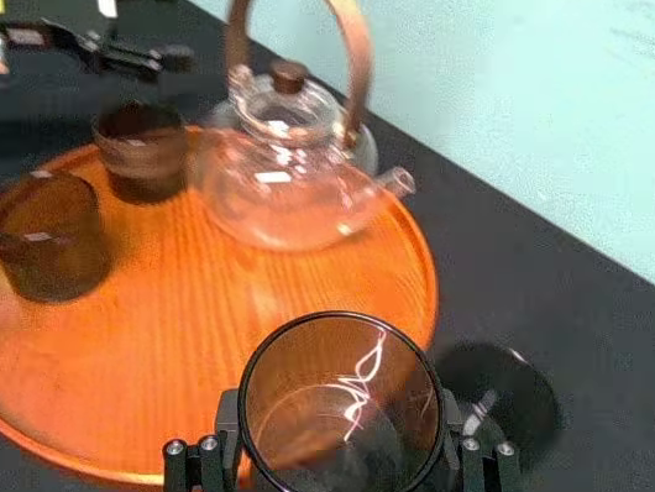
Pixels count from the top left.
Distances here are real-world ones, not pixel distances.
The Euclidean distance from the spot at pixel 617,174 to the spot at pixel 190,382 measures 37 centimeters.
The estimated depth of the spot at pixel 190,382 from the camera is 28 centimeters.
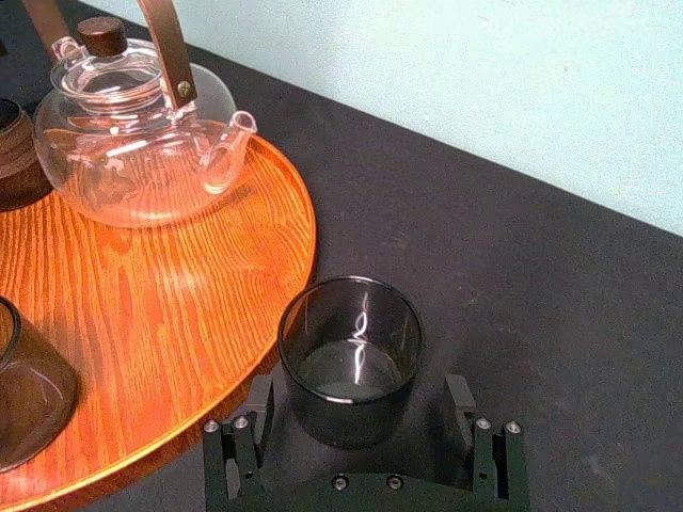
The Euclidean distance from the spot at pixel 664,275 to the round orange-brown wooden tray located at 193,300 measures 31 centimeters.
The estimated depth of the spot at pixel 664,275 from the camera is 28 centimeters.
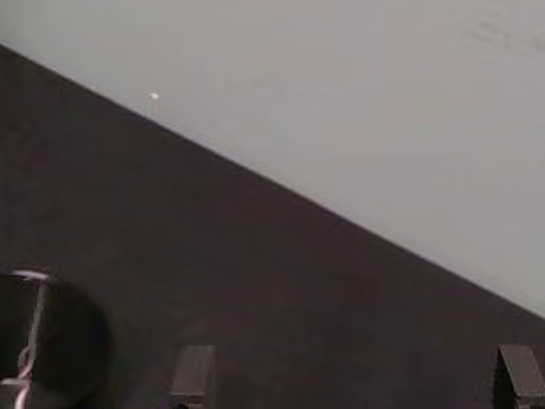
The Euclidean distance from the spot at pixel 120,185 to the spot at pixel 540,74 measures 25 centimeters.
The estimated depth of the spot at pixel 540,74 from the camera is 38 centimeters.
